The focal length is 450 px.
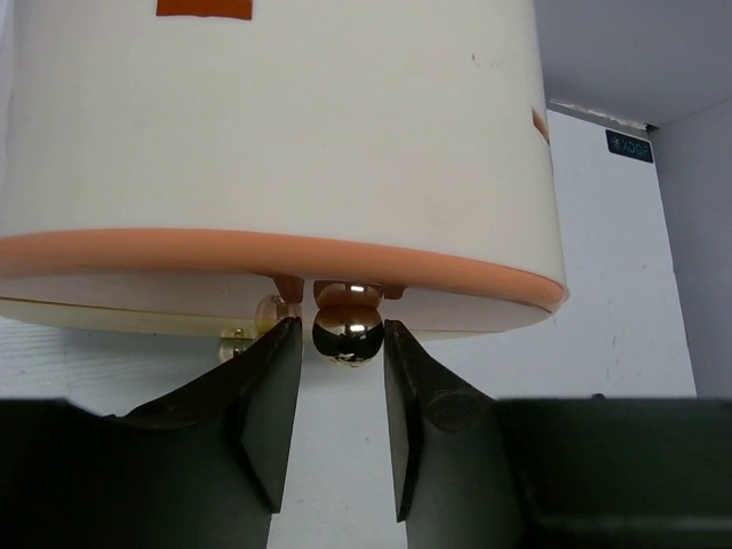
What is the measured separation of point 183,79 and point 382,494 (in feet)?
1.156

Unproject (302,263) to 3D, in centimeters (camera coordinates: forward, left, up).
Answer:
(10.1, 1.2, 0.3)

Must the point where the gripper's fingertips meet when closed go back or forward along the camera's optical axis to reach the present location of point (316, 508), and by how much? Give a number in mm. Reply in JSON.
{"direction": "forward", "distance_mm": 191}

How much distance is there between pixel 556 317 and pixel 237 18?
480 millimetres

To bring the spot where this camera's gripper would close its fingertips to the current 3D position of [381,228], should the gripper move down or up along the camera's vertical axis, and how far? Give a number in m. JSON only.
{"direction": "up", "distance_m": 0.029}

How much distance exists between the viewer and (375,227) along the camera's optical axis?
106 mm

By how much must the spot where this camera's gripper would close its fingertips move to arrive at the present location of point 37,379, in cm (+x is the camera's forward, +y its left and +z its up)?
(12.4, 19.2, -4.5)

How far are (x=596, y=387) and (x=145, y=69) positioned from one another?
552 mm

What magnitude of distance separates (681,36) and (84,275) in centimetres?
62.4

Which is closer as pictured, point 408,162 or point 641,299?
point 408,162

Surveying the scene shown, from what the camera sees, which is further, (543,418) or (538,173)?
(538,173)

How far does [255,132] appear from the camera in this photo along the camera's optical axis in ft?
0.334

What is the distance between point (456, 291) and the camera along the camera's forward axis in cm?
12.2

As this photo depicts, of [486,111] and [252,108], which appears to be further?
[486,111]

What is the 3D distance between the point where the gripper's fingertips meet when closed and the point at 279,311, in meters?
0.023

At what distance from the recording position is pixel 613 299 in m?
0.558

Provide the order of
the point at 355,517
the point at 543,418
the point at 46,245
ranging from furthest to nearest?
the point at 355,517, the point at 46,245, the point at 543,418

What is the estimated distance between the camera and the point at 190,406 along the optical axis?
0.252 ft

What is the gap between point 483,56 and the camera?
13.4cm

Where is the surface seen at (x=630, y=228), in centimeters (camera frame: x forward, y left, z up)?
(60.3, -37.1, 6.9)

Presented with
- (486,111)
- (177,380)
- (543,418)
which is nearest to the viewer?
(543,418)

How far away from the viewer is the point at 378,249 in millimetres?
105

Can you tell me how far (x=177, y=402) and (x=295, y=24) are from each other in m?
0.090

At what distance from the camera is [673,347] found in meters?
0.602

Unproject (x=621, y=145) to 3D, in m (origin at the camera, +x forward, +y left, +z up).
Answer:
(0.629, -0.374, 0.188)

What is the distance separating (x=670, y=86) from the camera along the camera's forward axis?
0.583 m

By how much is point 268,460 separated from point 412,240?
0.204 ft
